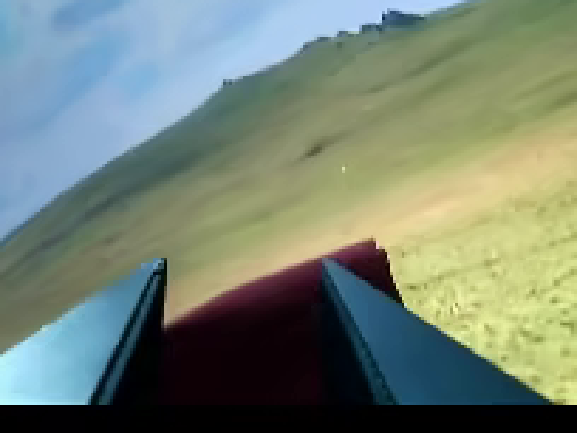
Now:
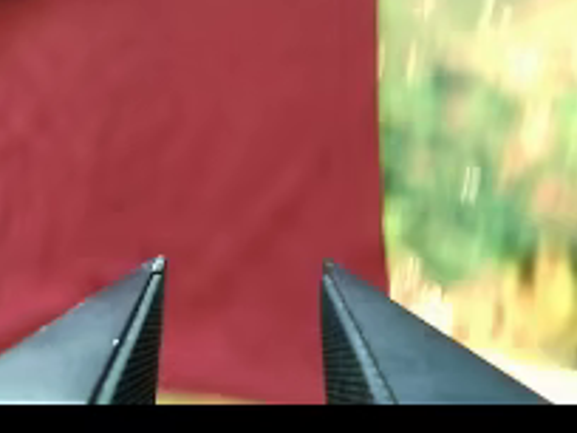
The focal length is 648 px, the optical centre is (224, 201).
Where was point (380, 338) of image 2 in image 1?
on the gripper
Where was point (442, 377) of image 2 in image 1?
on the gripper
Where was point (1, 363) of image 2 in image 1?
on the gripper
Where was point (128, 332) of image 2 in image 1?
on the gripper
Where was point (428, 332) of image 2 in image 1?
on the gripper
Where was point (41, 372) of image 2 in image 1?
on the gripper
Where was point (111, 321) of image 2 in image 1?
on the gripper
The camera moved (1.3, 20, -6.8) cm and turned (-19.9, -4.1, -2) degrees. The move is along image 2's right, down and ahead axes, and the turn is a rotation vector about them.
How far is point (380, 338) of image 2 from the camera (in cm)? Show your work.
In image 1: it moves with the camera, so can't triangulate
Depth ≈ 12.0 cm
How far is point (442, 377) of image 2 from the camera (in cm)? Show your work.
In image 1: it moves with the camera, so can't triangulate
Depth ≈ 10.4 cm
